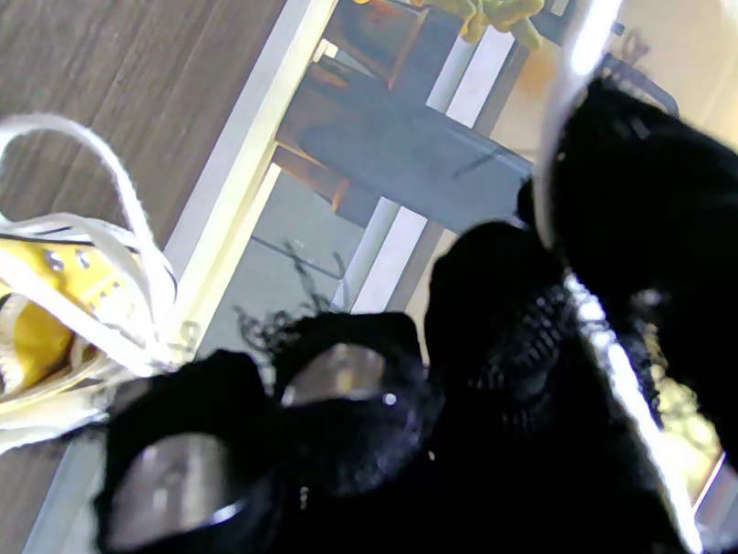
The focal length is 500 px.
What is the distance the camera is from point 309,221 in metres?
0.442

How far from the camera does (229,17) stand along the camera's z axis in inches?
12.98

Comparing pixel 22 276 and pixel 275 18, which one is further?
pixel 275 18

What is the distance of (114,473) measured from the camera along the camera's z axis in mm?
68

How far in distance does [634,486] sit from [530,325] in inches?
1.29

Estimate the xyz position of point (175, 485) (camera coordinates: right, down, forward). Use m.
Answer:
(-0.023, 0.026, 0.063)

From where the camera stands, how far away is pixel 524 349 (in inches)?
3.01

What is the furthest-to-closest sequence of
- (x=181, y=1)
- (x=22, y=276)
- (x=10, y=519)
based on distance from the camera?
(x=10, y=519) → (x=181, y=1) → (x=22, y=276)

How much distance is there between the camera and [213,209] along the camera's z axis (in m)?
0.418

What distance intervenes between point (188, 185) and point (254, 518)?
1.188 ft

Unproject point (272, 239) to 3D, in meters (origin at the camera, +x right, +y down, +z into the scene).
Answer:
(-0.080, -0.031, 0.442)

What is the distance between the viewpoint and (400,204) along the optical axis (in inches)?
17.46

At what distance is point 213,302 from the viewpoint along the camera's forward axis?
44.0 cm

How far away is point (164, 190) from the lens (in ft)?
1.197

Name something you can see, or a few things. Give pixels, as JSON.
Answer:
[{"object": "white strand", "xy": [631, 392]}]

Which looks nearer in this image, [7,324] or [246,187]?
[7,324]

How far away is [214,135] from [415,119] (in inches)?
6.49
